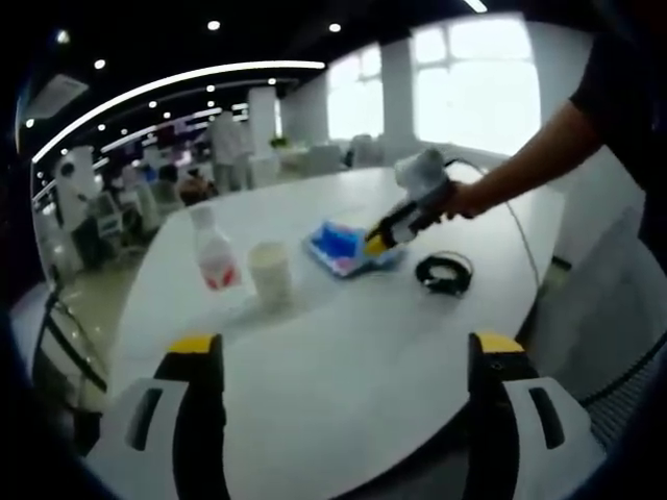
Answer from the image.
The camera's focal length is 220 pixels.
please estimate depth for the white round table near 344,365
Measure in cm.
Approximately 23.6 centimeters.
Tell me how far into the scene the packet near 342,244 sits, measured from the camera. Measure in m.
The camera is 0.432 meters from the packet near 342,244.
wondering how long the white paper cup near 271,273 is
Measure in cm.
Roughly 9.9 centimeters.
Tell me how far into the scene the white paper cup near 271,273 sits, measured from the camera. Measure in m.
0.292 meters from the camera.
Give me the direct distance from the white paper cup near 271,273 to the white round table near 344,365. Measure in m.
Best guess: 0.154 meters.
